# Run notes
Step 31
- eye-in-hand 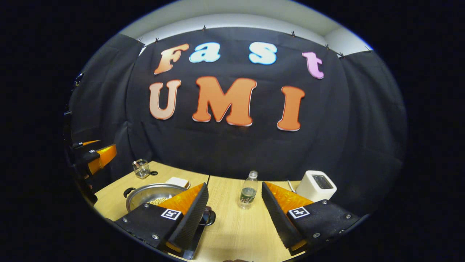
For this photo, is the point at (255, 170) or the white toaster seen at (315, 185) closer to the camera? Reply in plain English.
Looks like the white toaster seen at (315, 185).
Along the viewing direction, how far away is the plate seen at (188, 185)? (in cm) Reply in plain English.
Estimated at 51.3 cm.
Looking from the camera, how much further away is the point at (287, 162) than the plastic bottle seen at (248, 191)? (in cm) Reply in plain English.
Around 32.2 cm, I think.
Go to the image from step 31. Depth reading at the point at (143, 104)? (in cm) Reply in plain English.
Maybe 60.8 cm.
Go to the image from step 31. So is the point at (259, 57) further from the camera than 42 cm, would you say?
Yep
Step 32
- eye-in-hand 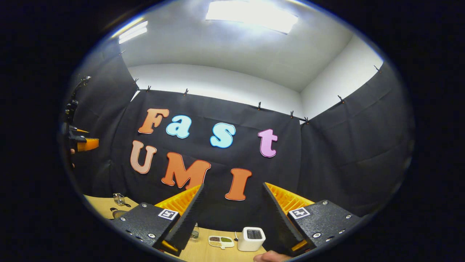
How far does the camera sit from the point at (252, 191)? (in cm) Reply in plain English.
Its depth is about 78.4 cm.
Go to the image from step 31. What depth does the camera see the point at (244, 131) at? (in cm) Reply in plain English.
Approximately 66.6 cm.
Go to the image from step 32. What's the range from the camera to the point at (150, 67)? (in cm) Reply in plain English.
I'd say 218.8 cm.
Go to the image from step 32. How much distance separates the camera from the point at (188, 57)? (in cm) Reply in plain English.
It's 228.8 cm away.
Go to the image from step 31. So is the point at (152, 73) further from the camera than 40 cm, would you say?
Yep
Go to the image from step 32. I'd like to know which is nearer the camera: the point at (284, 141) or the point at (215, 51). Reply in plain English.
That would be the point at (284, 141).
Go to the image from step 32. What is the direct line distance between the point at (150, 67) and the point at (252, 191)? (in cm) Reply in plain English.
Just about 392.7 cm.
